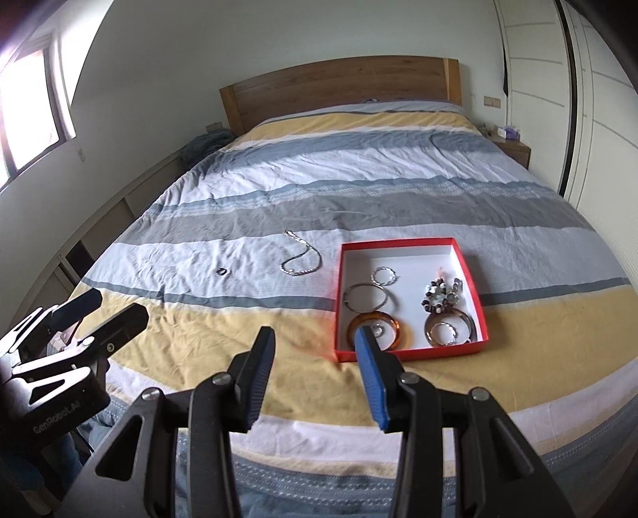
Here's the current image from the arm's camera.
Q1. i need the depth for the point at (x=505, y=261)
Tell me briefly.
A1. Looks like 0.354 m.

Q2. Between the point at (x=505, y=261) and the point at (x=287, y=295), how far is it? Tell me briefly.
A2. roughly 0.407 m

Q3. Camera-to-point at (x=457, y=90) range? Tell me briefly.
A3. Depth: 1.220 m.

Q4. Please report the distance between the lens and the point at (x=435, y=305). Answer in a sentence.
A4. The depth is 0.337 m.

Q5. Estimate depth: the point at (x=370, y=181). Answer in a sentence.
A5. It's about 0.669 m away.

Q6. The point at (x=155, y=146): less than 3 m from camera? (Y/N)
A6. Y

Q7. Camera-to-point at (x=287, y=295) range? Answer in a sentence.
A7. Its depth is about 0.404 m.

